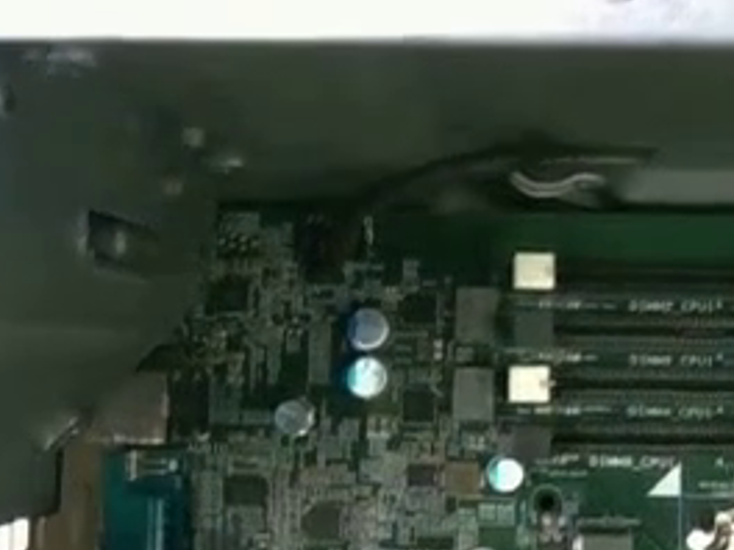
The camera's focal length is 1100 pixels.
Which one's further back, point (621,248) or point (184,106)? Point (621,248).
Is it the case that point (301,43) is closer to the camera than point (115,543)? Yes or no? Yes.
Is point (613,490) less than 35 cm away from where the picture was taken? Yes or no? Yes.
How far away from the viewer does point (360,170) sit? 18.8 cm.
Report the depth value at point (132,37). 7.0 cm.
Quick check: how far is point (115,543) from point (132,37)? 15.7 cm.
